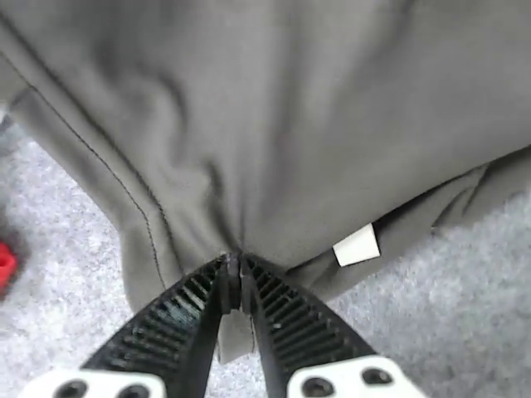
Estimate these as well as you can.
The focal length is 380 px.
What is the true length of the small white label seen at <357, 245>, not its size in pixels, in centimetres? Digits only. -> 1.5
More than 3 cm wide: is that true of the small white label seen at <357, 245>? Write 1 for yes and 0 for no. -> 0
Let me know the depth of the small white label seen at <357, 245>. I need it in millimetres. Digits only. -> 133
